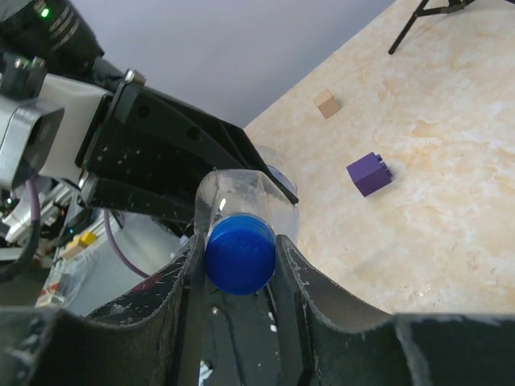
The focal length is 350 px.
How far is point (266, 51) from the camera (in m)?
0.72
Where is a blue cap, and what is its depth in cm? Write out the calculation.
Pixel: (241, 244)
Opposite edges: (239, 215), (239, 294)
Apparent size = 294 - 215 = 79 px
Real size: about 3.0 cm
Depth = focal length * real size / apparent size = 350 * 3.0 / 79 = 13.3 cm
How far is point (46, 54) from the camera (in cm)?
22.1
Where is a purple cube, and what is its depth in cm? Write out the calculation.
Pixel: (368, 172)
Opposite edges: (354, 183), (385, 164)
Apparent size = sqrt((385 - 354)^2 + (183 - 164)^2) = 36 px
Real size: about 4.2 cm
Depth = focal length * real size / apparent size = 350 * 4.2 / 36 = 40.8 cm
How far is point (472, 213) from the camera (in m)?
0.34
